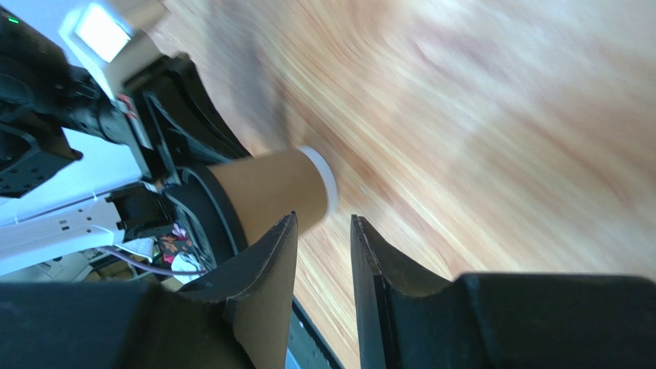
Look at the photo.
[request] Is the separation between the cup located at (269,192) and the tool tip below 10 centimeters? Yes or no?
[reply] yes
